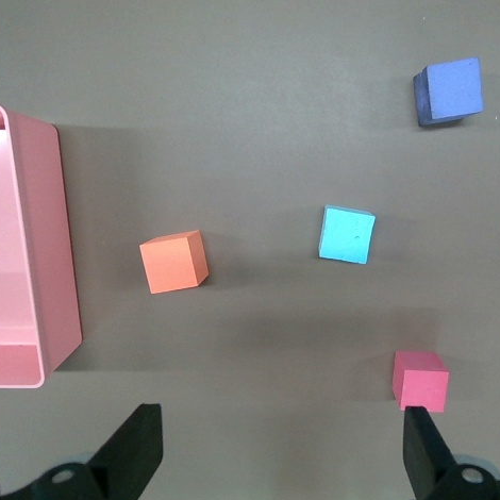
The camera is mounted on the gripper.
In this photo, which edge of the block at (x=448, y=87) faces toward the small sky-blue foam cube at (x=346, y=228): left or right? left
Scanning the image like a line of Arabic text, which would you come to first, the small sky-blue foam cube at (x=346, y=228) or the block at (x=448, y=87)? the block
